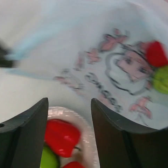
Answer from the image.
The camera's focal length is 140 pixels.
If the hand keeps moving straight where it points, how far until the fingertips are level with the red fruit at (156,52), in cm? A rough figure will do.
20 centimeters
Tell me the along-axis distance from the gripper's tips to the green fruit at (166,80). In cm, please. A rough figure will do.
13 centimeters
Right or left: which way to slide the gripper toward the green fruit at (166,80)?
right
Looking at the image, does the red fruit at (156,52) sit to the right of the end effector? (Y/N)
Y
